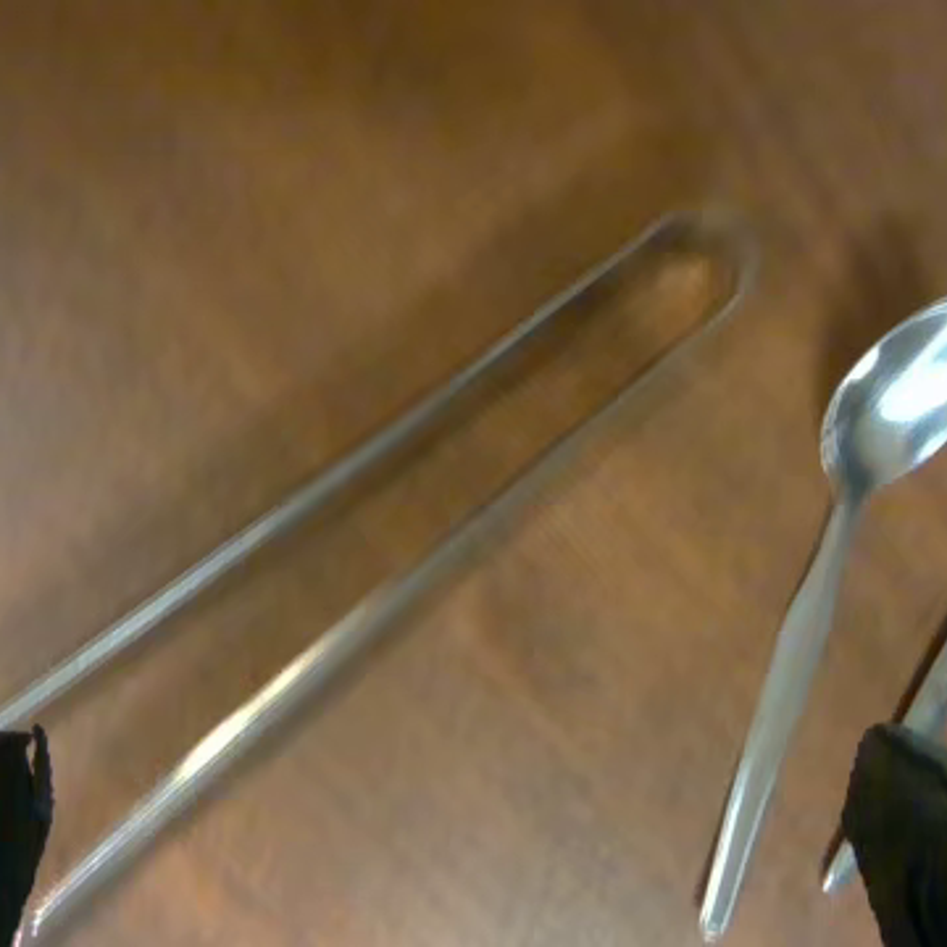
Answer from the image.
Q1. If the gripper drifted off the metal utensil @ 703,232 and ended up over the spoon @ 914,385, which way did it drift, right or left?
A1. Right

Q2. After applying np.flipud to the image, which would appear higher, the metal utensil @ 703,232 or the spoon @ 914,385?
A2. The spoon

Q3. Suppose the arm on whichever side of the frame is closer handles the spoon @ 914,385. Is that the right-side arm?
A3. Yes

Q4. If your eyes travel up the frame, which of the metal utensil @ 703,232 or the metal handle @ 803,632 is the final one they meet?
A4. The metal utensil

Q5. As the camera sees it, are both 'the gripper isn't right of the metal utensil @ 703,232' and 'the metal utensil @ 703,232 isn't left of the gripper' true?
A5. Yes

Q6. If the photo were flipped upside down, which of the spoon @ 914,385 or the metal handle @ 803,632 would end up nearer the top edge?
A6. The metal handle

